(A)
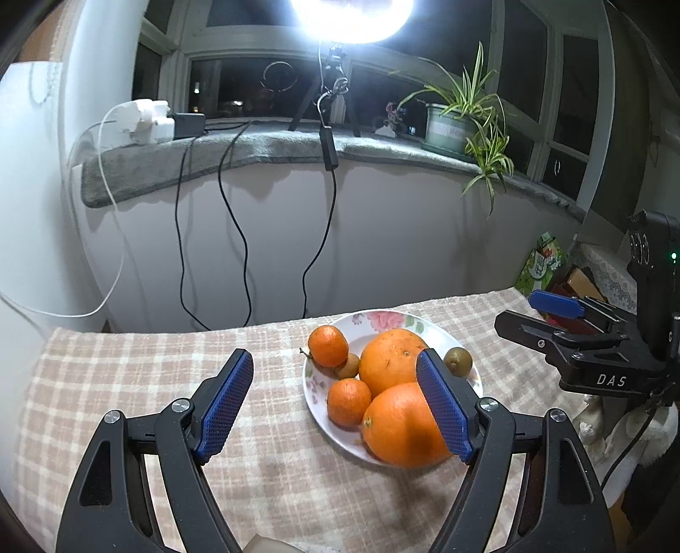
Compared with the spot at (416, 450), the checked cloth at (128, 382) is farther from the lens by 6.1 centimeters.
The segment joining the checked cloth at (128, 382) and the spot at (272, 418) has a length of 16.2 centimeters.
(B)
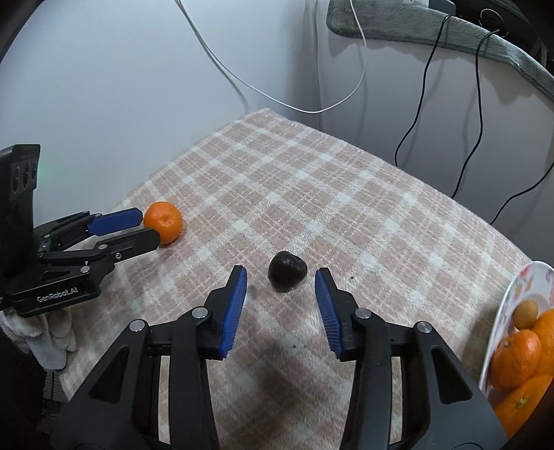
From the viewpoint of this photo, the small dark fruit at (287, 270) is 13.0 centimeters away.
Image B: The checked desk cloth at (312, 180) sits 19.7 centimeters from the camera.
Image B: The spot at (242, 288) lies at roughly 10.4 centimeters from the camera.
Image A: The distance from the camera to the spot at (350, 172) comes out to 39.9 centimeters.
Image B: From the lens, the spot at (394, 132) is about 33.5 centimeters away.
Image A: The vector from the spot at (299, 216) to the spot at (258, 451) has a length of 35.0 centimeters.
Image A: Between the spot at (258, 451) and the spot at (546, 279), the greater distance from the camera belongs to the spot at (546, 279).
